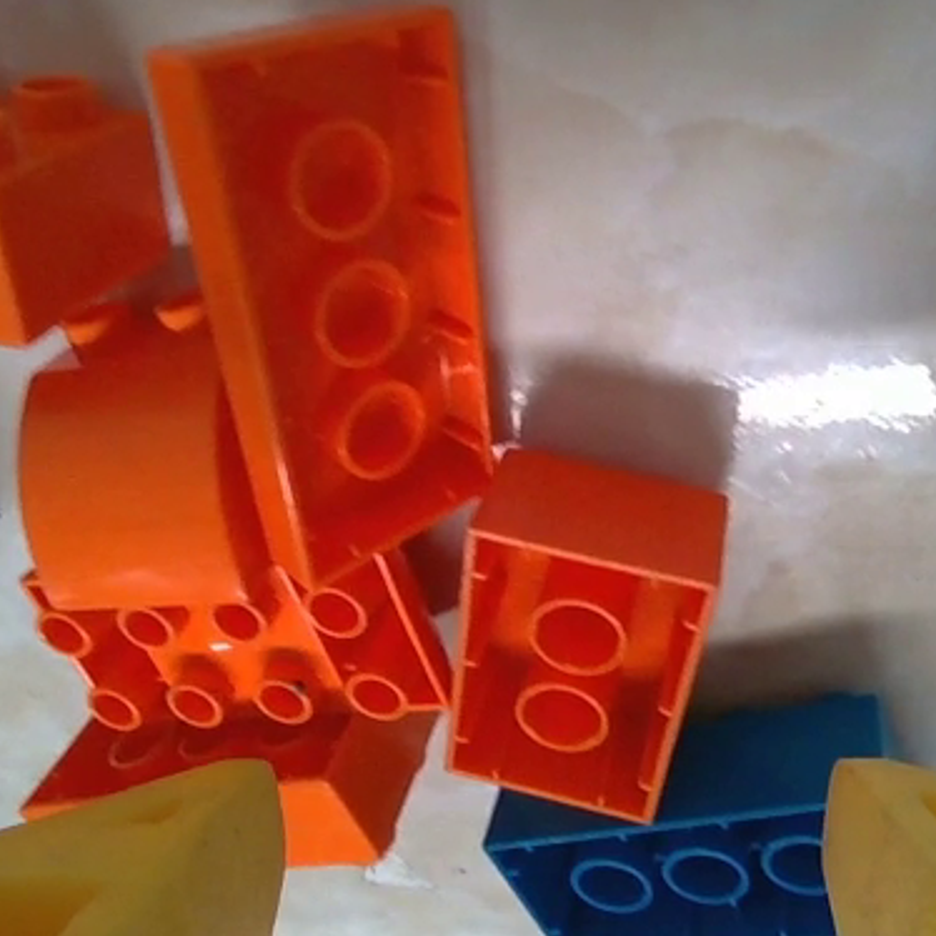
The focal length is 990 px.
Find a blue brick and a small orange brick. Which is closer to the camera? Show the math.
Blue brick: at (699, 862), depth ≈ 15.4 cm
Small orange brick: at (579, 631), depth ≈ 13.1 cm
Depths: 13.1 < 15.4
Closer: small orange brick
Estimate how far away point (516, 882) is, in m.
0.16
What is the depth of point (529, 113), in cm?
11.7
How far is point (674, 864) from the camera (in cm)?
15.2
